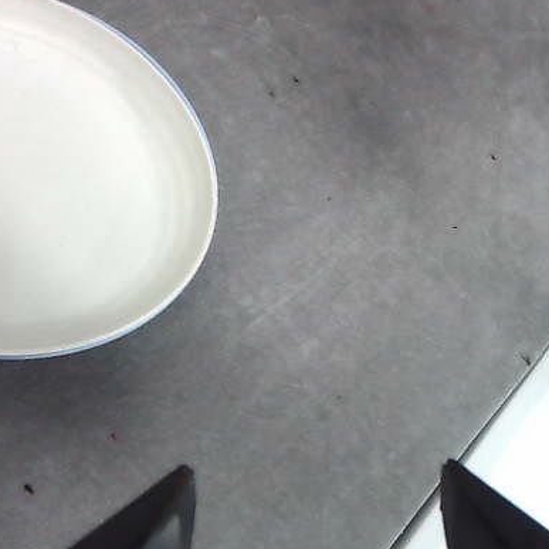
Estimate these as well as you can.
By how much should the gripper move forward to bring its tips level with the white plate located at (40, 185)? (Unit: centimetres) Approx. 23.2 cm.
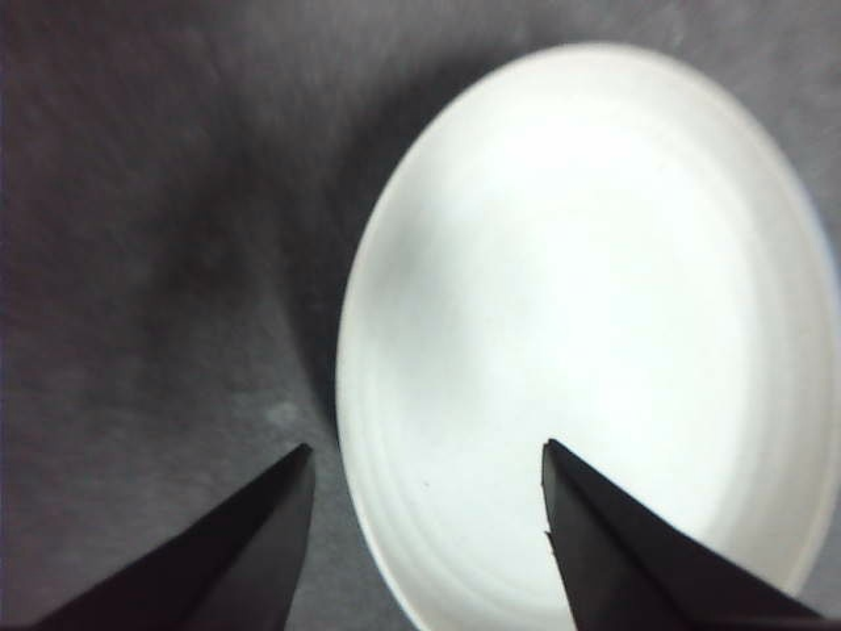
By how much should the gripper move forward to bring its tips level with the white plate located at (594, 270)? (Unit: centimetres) Approx. 10.5 cm.
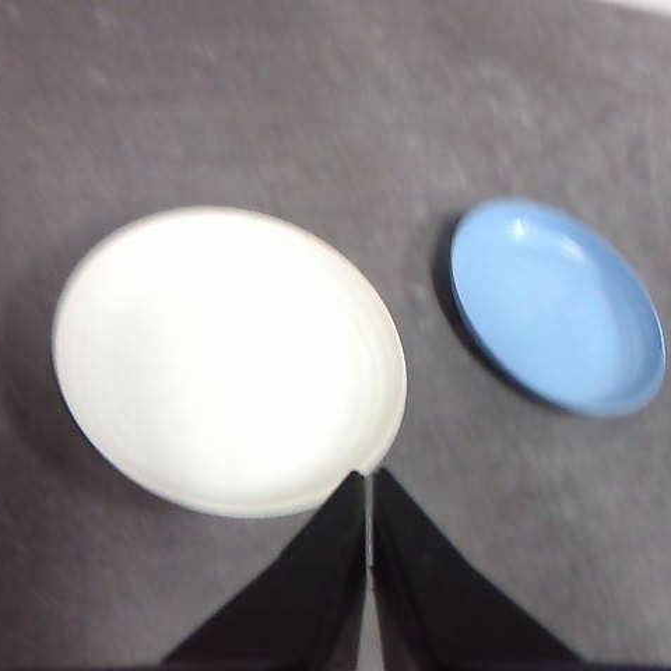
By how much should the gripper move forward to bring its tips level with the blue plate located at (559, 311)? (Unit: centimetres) Approx. 40.1 cm.
